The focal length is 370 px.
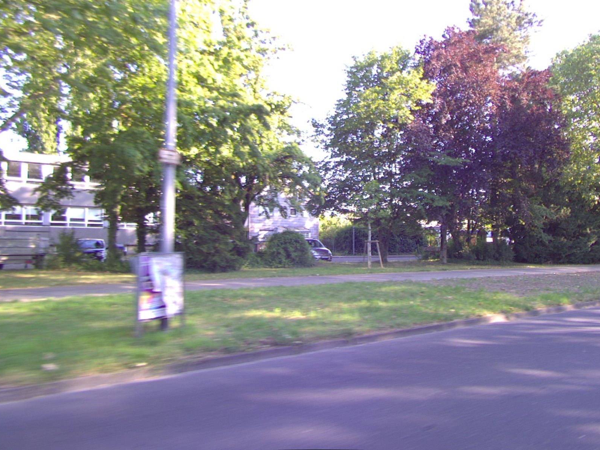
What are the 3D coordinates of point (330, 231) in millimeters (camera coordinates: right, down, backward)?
(3769, 796, -45054)

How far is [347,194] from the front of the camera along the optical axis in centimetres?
2345

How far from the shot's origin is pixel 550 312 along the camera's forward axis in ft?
25.3

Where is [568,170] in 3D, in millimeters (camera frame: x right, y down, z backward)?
(20154, -3946, -26589)

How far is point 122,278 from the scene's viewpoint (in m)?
11.5

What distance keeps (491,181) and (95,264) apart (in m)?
22.1

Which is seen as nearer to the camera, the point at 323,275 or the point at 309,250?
the point at 323,275

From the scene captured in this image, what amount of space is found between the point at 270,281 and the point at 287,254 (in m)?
8.61

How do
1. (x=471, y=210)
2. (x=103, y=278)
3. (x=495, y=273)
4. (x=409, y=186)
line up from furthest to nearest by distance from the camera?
(x=471, y=210)
(x=409, y=186)
(x=495, y=273)
(x=103, y=278)

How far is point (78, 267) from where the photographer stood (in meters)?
14.5

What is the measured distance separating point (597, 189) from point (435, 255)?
19.0 meters

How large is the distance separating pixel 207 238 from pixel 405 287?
8890 mm

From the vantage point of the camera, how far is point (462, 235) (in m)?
27.1

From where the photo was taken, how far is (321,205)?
79.4ft

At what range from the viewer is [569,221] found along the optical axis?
85.0ft

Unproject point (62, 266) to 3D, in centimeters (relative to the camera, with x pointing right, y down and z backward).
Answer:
(-902, 152, -1460)

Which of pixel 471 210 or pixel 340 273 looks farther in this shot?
pixel 471 210

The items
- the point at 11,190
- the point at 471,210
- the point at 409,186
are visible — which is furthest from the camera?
the point at 471,210

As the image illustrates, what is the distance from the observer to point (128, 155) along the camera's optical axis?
36.3 feet

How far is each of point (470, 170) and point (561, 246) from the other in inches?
453

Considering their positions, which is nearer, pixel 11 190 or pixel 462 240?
pixel 11 190

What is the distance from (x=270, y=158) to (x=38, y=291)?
9278 mm

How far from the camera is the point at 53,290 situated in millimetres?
8735
